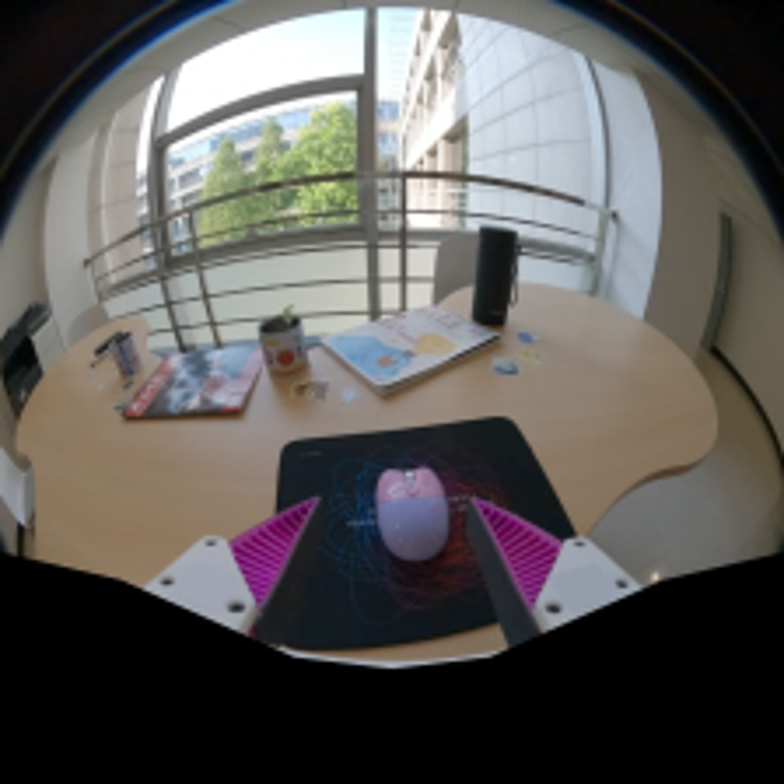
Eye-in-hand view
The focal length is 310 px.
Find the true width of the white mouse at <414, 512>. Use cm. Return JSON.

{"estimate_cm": 5.8}

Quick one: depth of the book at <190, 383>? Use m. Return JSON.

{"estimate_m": 0.463}

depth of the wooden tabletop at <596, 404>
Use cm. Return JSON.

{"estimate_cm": 41.8}

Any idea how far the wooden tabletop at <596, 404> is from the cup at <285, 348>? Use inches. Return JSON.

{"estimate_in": 19.8}

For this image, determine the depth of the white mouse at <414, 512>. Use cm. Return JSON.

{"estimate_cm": 24.7}

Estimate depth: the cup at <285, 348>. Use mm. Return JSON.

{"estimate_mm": 442}

